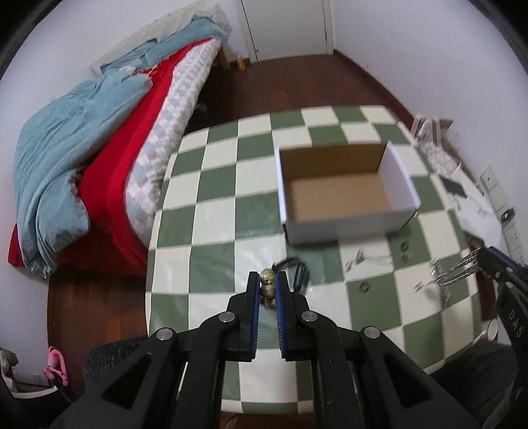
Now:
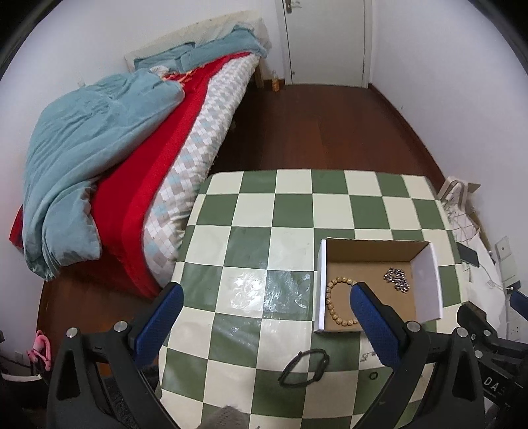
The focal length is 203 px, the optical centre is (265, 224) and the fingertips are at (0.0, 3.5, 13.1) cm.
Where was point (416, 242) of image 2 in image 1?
[373, 146]
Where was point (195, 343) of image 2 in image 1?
[175, 280]
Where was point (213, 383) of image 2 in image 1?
[196, 318]
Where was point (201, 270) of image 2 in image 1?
[176, 213]
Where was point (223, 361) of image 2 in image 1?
[202, 292]
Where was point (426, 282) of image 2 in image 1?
[395, 182]
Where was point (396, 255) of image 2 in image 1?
[360, 165]
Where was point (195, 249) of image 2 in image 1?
[170, 197]
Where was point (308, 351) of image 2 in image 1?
[283, 263]
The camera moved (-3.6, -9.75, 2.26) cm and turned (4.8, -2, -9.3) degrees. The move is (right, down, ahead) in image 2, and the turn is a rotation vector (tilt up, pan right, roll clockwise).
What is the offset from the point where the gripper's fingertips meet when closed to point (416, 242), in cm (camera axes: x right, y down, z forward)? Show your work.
Same point in image 1: (373, 146)
Lens distortion: too large to triangulate
Depth by eye ≈ 23.8 cm
Right of the camera ≈ 22.3 cm
Down from the camera ≈ 2.7 cm
Offset = (right, down, depth) - fingertips = (22.3, 2.7, 23.8) - (0.0, 3.5, 13.1) = (22.3, -0.8, 10.7) cm
Is that point where the fingertips would close? no
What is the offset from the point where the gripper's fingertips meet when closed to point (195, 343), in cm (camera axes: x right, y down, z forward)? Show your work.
Same point in image 1: (175, 280)
Lens distortion: too large to triangulate
Depth by eye ≈ 26.5 cm
Right of the camera ≈ -10.9 cm
Down from the camera ≈ 18.7 cm
Offset = (right, down, depth) - fingertips = (-10.9, 18.7, 26.5) - (0.0, 3.5, 13.1) = (-10.9, 15.2, 13.4) cm
Is that point where the fingertips would close? no
